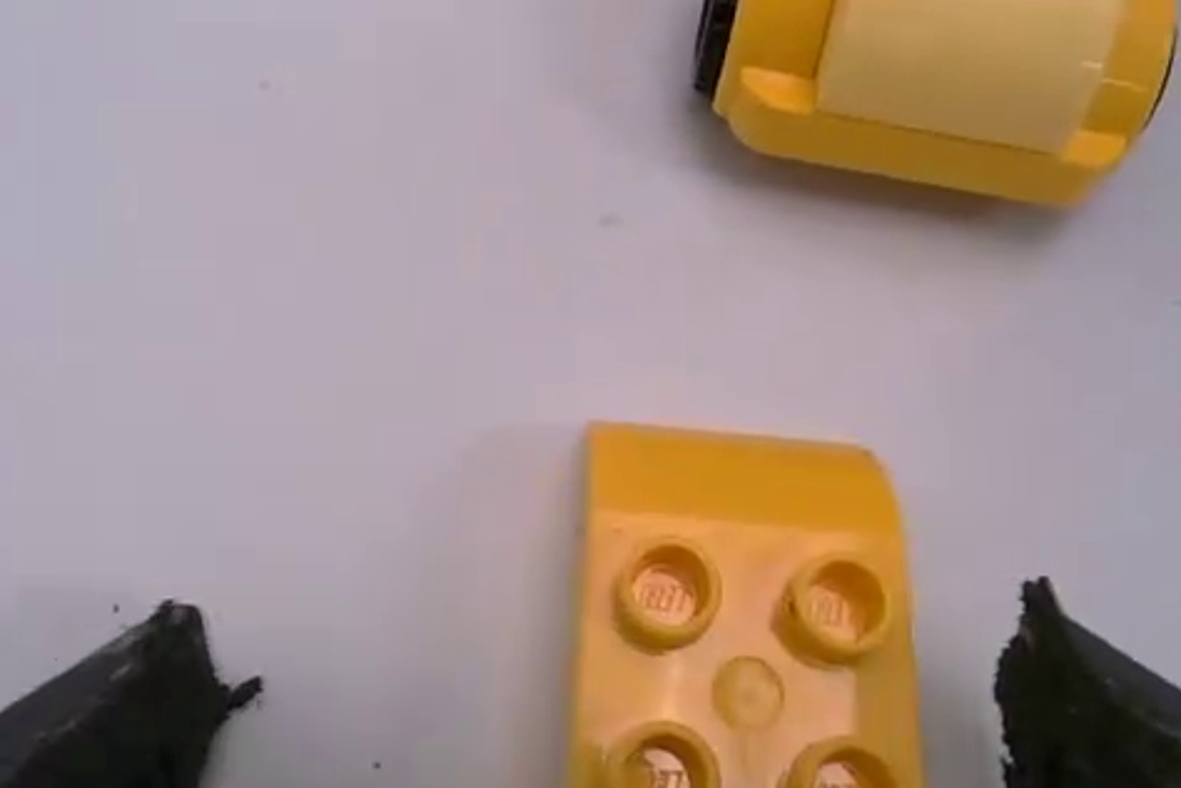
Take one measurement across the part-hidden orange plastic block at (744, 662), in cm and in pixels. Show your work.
True size: about 3.1 cm
Edges: (579, 662), (913, 662)
Size in pixels = 913 - 579 = 334 px
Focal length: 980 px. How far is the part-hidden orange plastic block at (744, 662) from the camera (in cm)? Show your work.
Distance from the camera = focal length * true size / size in pixels = 980 * 3.1 / 334 = 9.1 cm
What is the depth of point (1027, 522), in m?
0.120
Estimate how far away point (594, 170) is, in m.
0.140
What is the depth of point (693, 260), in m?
0.134
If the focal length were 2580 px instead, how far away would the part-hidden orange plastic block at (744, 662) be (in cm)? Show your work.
Distance from the camera = focal length * true size / size in pixels = 2580 * 3.1 / 334 = 23.9 cm
